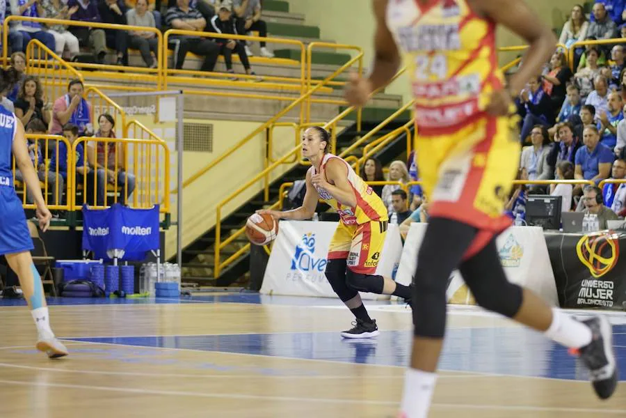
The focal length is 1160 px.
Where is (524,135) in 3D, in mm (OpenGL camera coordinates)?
(3611, 1251, -19859)

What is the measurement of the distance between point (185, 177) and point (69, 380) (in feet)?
49.6

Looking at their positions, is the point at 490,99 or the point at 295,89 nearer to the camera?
the point at 490,99

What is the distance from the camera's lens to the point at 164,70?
20.8 meters

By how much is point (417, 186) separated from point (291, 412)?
13.4 meters

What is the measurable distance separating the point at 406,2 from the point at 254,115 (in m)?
17.8

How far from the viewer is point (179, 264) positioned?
17.8 m

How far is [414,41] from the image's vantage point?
4.88m

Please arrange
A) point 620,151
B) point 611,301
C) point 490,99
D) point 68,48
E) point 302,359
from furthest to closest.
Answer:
1. point 68,48
2. point 620,151
3. point 611,301
4. point 302,359
5. point 490,99

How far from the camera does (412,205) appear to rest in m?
18.3

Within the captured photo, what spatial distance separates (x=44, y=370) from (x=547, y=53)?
381 cm

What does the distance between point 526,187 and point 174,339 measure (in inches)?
361

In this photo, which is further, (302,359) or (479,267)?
(302,359)

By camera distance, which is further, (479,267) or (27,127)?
(27,127)

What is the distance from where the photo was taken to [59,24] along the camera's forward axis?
67.7 feet

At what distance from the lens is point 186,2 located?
22891mm

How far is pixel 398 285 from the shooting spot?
33.9 ft

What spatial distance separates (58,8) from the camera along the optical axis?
20969 millimetres

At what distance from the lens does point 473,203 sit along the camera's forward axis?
15.4 feet

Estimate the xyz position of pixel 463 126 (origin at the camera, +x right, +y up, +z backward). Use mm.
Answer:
(626, 342, -4840)

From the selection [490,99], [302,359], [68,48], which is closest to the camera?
[490,99]

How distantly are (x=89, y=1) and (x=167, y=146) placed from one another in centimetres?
475

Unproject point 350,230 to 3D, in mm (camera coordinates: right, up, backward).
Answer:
(328, -183, -10070)
